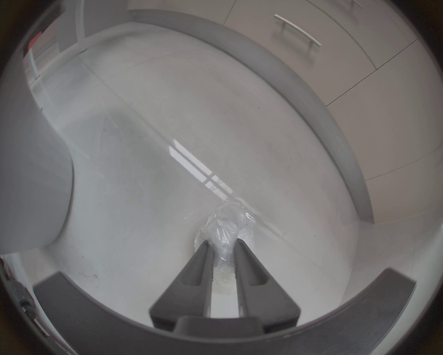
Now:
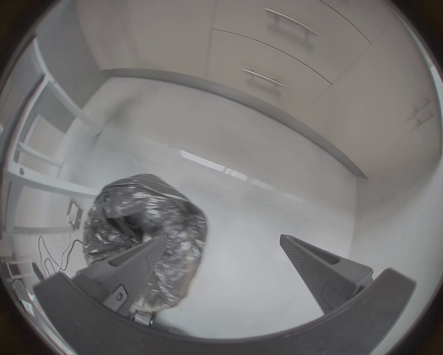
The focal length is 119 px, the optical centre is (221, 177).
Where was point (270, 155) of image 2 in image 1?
[281, 137]
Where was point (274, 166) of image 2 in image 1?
[284, 154]
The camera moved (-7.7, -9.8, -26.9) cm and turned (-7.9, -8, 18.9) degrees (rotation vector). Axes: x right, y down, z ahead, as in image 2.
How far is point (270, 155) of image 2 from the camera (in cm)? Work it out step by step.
Same point in image 1: (281, 137)
Lens distortion: too large to triangulate
Depth ≈ 51.9 cm
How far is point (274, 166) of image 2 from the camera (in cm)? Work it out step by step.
Same point in image 1: (284, 154)
Lens distortion: too large to triangulate
Depth ≈ 50.8 cm
